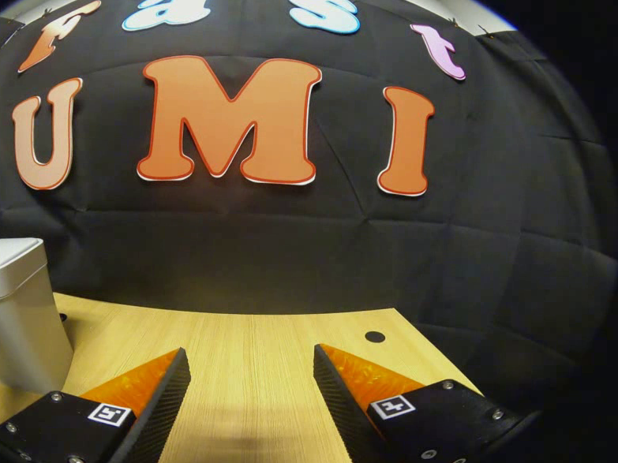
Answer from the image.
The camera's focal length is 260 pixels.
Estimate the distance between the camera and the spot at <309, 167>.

About 591 mm

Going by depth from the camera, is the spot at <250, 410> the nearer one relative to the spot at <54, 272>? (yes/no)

Yes

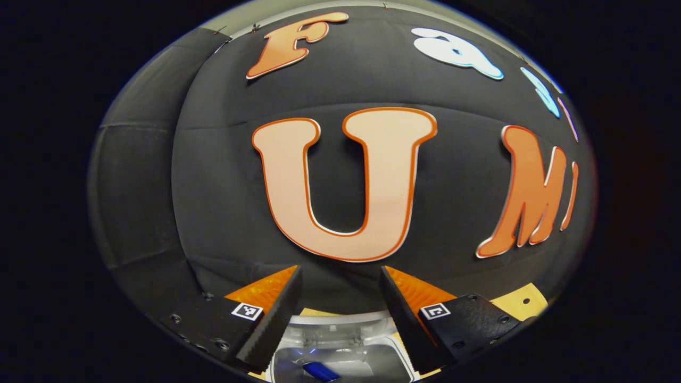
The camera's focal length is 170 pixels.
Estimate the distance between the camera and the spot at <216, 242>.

About 372 mm

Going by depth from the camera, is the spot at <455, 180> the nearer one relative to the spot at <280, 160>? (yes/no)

Yes

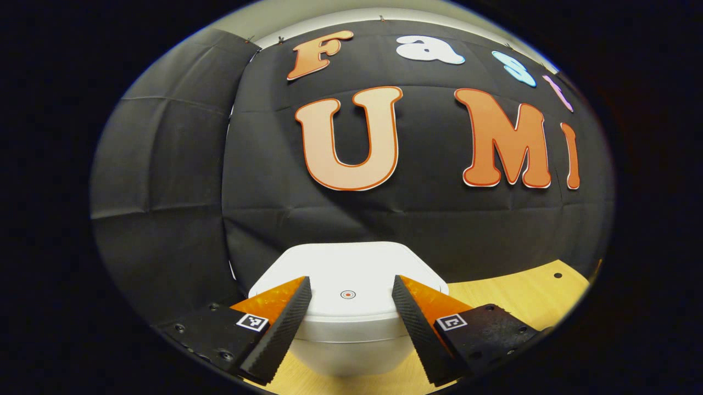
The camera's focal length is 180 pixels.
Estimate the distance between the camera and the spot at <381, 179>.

About 474 mm

